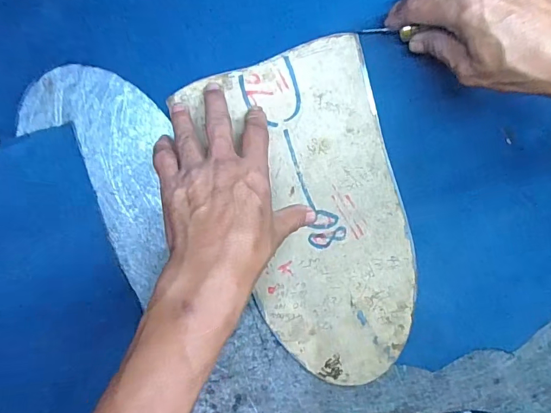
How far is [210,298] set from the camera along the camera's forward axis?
0.832ft

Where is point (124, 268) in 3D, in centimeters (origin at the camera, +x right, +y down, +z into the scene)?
(-13.0, 5.4, 37.7)

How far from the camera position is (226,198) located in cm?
28.5

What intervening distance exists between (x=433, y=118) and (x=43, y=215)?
0.345m

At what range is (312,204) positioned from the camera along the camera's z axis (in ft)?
1.225

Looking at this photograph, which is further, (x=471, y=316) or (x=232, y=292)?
(x=471, y=316)

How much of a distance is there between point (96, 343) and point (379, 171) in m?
0.288

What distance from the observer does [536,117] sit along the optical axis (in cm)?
36.1

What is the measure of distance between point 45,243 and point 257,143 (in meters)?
0.202

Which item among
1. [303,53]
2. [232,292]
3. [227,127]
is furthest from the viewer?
[303,53]

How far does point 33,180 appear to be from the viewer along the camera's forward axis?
1.194ft

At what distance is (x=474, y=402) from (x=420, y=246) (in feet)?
0.541

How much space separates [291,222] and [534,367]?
283mm

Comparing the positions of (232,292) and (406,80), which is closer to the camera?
(232,292)

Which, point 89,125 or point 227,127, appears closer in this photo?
point 227,127

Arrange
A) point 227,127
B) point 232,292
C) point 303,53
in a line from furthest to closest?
point 303,53 > point 227,127 > point 232,292

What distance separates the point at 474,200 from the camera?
381 millimetres

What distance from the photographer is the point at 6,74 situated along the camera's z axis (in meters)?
0.358

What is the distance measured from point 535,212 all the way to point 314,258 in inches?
8.47

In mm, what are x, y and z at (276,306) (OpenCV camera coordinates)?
(2, 91, 382)

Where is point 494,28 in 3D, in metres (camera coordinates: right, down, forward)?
(0.141, -0.114, 0.259)

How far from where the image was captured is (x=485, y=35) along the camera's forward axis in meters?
0.264

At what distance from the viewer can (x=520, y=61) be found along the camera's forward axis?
256mm
